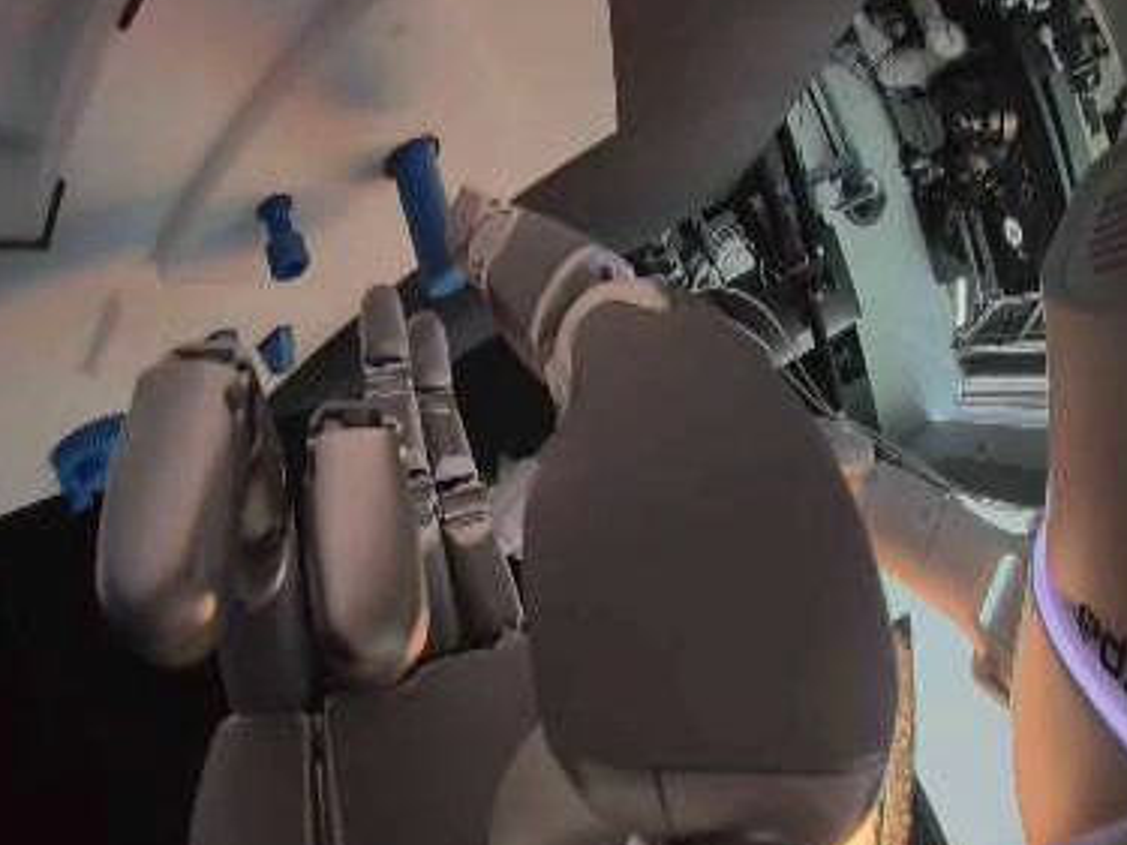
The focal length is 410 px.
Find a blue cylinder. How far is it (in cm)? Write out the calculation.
Position in the image: (413, 166)
Edge pixels: (410, 142), (440, 296)
Size in the image = √((440 − 410)² + (296 − 142)²) = 157 px
Real size ≈ 4.7 cm
Depth = focal length × real size / size in the image = 410 × 4.7 / 157 = 12.3 cm
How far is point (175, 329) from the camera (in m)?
0.13
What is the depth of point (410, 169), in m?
0.13
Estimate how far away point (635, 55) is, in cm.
15.4
